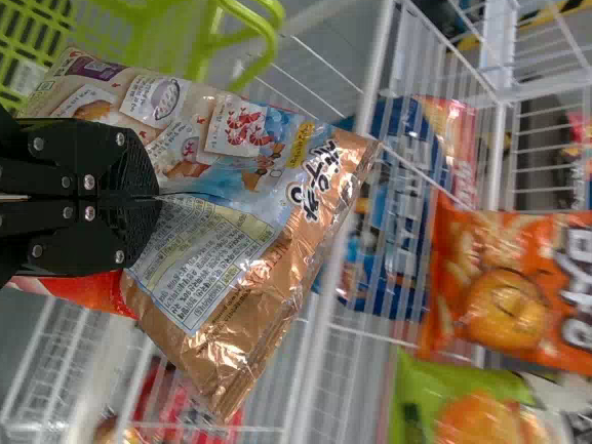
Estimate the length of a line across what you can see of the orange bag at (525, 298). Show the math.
Actual size ≈ 12.8 cm
Edge pixels: (519, 357), (534, 215)
Apparent size = √((534 − 519)² + (357 − 215)²) = 143 px
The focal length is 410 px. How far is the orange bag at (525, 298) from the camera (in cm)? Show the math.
Distance = focal length × actual size ÷ apparent size = 410 × 12.8 ÷ 143 = 36.7 cm
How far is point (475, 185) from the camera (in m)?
0.499
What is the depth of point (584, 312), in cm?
33.1
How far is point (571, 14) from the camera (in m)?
1.760
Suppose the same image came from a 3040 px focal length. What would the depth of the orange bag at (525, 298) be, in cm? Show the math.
Distance = focal length × actual size ÷ apparent size = 3040 × 12.8 ÷ 143 = 272.1 cm
